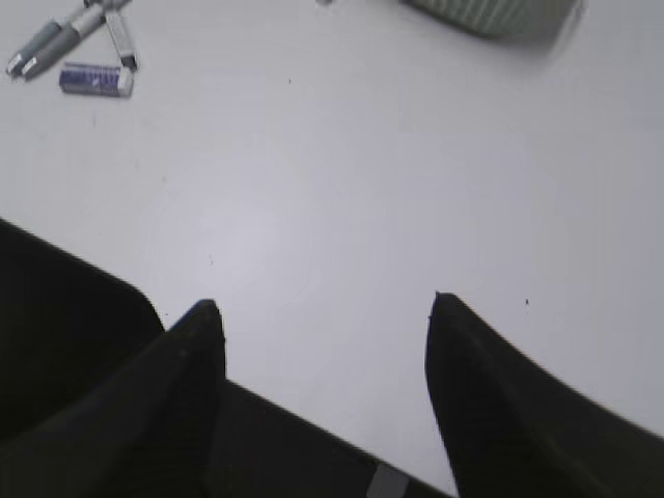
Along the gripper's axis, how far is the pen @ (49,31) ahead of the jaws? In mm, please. approx. 330 mm
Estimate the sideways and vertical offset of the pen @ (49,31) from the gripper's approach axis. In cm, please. 21.0 cm left, 4.8 cm up
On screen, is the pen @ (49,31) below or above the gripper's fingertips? above
